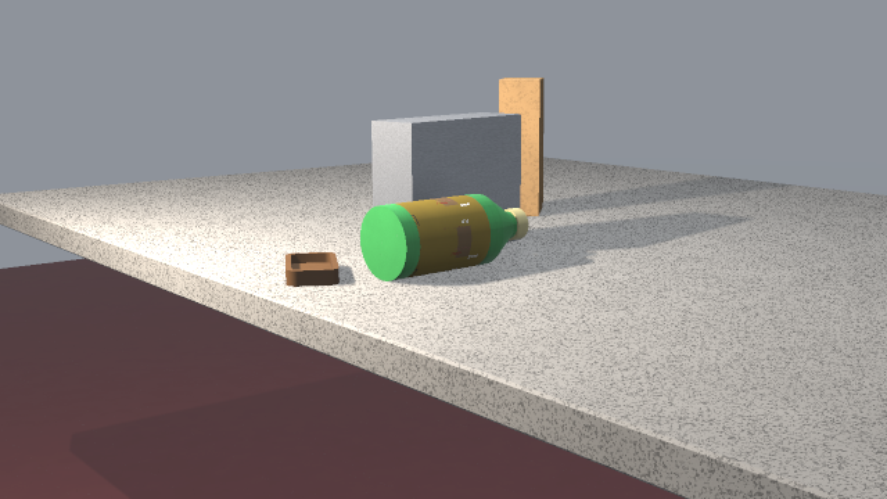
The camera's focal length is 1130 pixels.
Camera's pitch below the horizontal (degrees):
10
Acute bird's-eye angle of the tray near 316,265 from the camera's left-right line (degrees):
82
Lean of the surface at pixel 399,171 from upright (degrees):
0
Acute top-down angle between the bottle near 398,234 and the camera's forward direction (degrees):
50
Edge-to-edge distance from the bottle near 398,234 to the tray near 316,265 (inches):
0.9
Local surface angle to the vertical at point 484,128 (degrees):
0
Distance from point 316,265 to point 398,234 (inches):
4.2
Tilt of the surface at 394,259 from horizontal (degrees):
90
